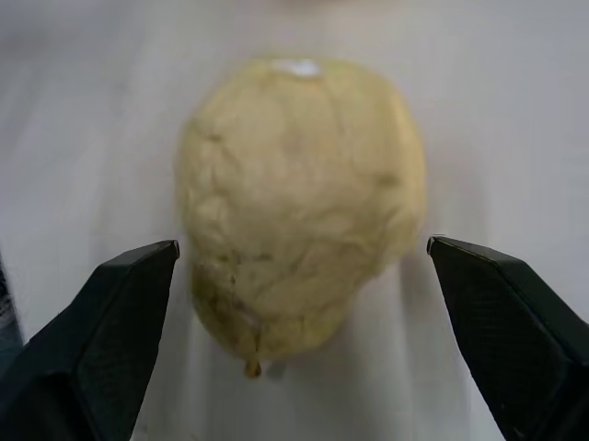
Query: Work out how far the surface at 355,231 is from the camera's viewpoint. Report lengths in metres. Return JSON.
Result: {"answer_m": 0.079}
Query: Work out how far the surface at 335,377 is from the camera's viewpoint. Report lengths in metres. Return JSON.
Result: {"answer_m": 0.114}
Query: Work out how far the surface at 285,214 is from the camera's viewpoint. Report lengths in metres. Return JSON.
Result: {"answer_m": 0.074}
